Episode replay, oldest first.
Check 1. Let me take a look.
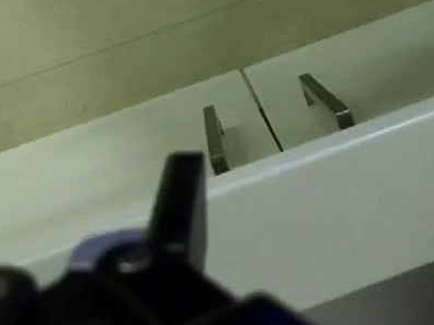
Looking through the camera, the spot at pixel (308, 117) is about 804 millimetres away.
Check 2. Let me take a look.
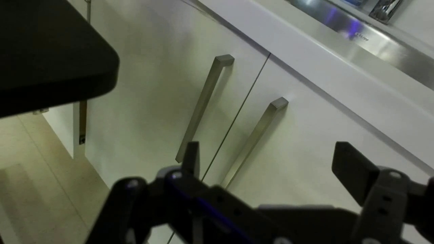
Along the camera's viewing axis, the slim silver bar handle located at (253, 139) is 364 millimetres out.
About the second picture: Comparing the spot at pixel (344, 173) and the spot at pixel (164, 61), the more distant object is the spot at pixel (164, 61).
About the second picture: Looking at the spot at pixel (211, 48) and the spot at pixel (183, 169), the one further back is the spot at pixel (211, 48).
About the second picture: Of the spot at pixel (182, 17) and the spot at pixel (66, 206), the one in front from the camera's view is the spot at pixel (182, 17).
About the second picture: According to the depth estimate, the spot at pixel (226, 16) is 332 millimetres from the camera.
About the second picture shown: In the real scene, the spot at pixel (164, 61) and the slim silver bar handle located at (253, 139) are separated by 241 millimetres, point to point.
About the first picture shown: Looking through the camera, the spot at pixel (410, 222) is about 557 millimetres away.
